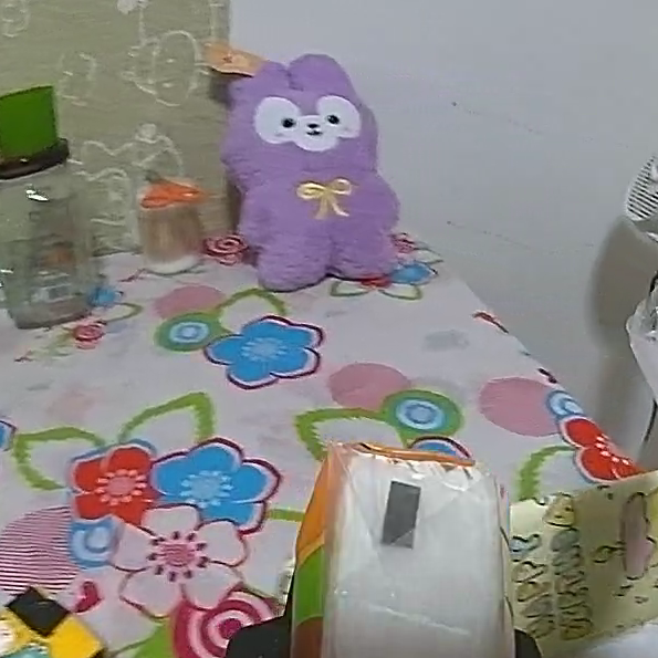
The purple plush rabbit has a width of 0.119 meters.
In this image, the depth of the purple plush rabbit is roughly 0.534 meters.
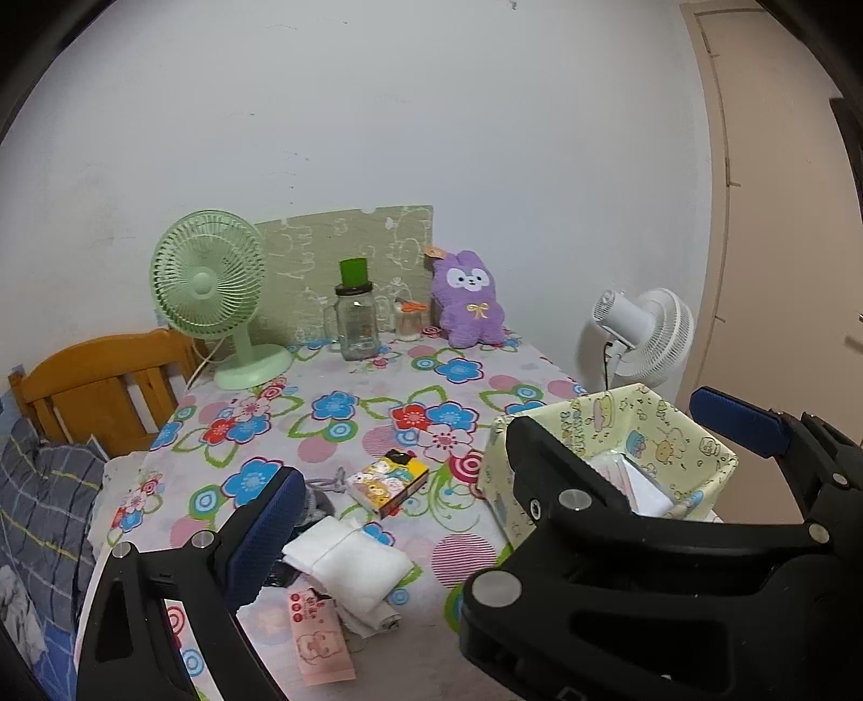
In this image, the depth of the purple plush rabbit is roughly 0.655 meters.
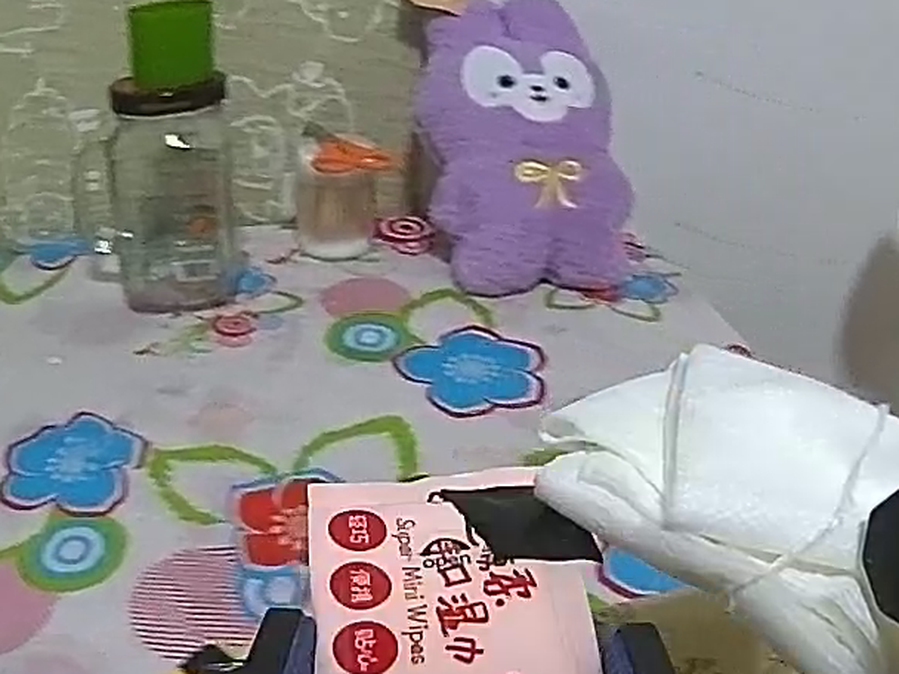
In this image, the depth of the green cap is roughly 0.470 meters.
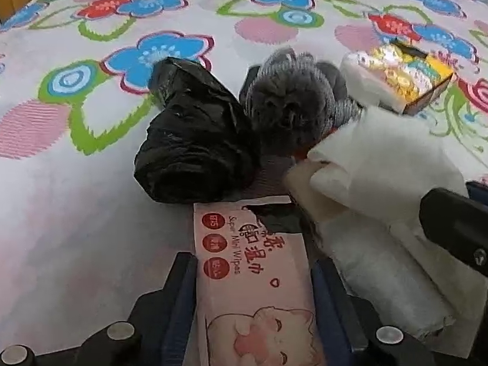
In this image, the depth of the black plastic bag is roughly 0.142 meters.
